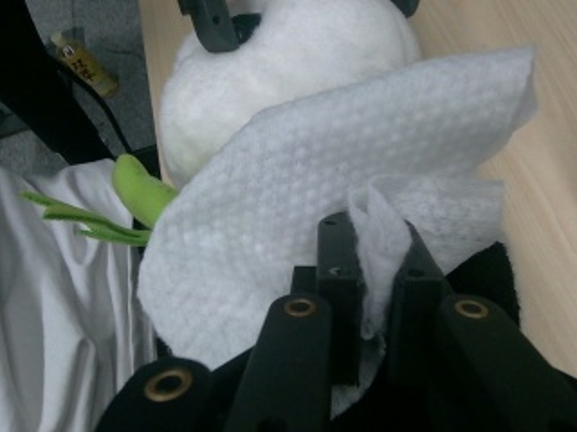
Depth comparison of pixel <4, 116> and pixel <446, 161>: the farther is pixel <4, 116>.
The range from the camera to pixel <87, 143> is 52cm.
The camera depth at pixel <24, 153> is 120cm.
The white wet wipe at <302, 207> sits 12cm from the camera.
The estimated depth of pixel <311, 314> from the camera is 7cm.
Pixel <85, 303> is more remote from the camera than pixel <202, 22> by 14cm.
